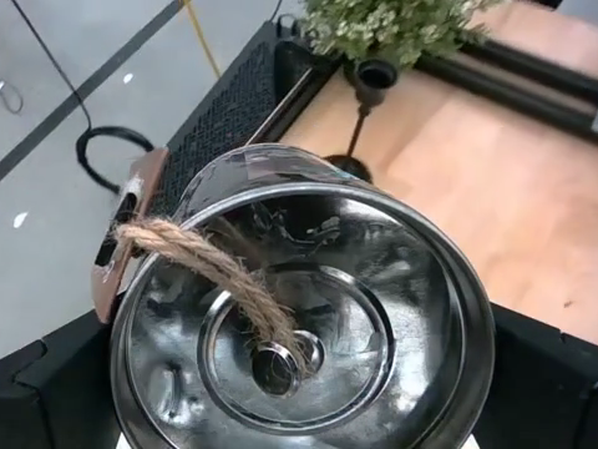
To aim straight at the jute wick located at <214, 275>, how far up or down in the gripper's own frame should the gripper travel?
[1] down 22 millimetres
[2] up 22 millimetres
2
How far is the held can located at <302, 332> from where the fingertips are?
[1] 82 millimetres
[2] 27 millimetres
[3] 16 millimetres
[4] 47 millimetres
2
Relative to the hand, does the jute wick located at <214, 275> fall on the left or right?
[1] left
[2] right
1
